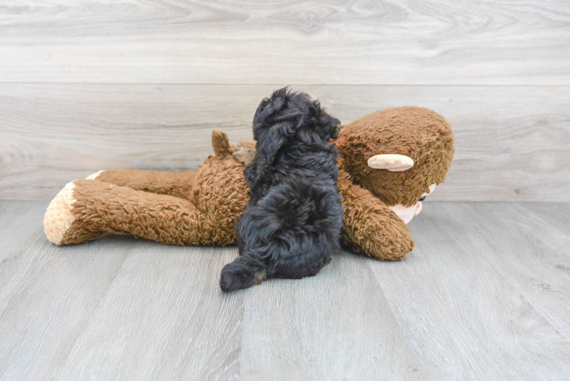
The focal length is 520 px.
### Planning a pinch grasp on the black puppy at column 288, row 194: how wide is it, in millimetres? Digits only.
123

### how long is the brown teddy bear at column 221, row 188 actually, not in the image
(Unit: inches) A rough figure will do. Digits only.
23

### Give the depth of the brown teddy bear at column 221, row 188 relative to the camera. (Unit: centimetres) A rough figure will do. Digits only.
74

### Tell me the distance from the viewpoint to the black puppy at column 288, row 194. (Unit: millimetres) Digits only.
672

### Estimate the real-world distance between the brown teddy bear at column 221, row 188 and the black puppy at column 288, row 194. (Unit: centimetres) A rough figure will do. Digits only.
12

